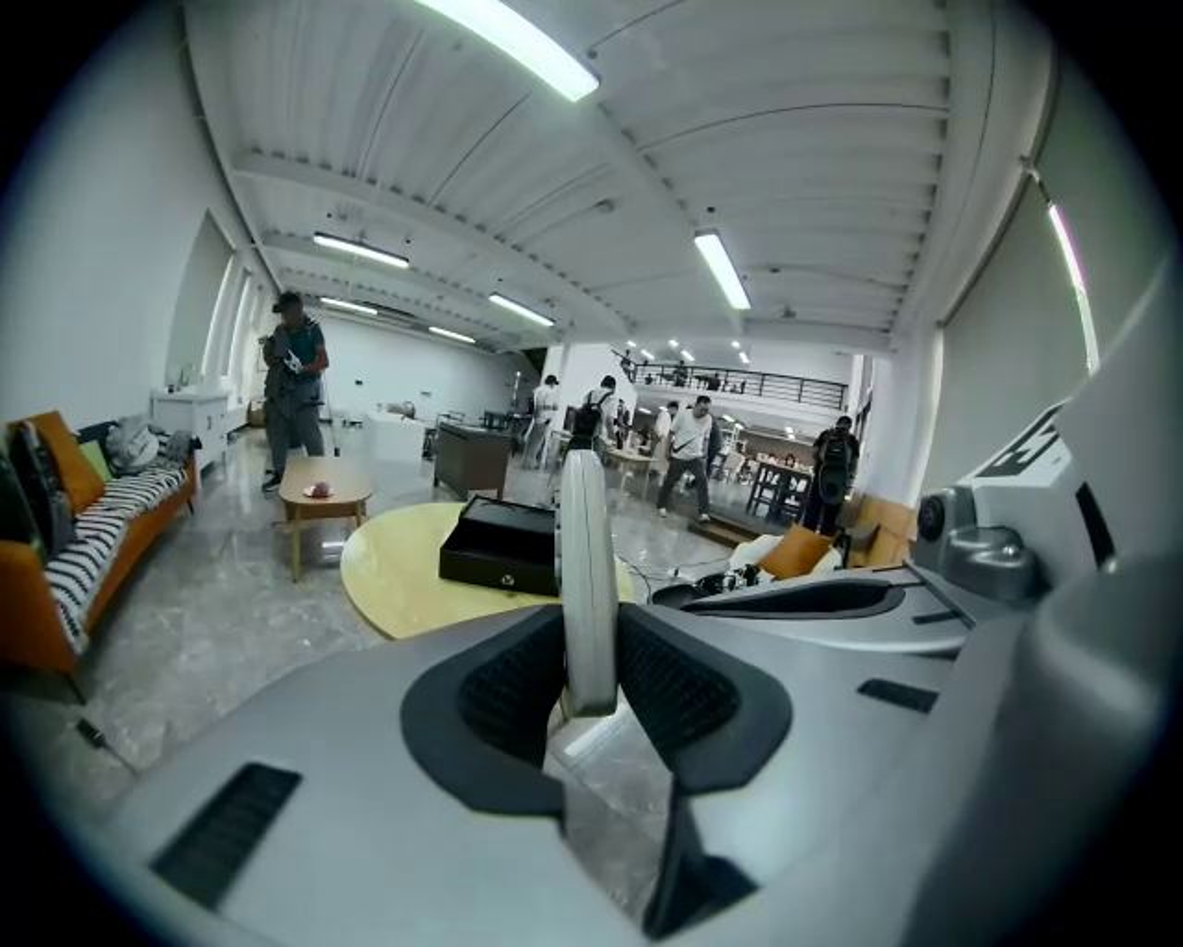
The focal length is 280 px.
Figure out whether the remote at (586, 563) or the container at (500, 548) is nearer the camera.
remote
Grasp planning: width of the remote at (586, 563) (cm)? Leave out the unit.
2.1
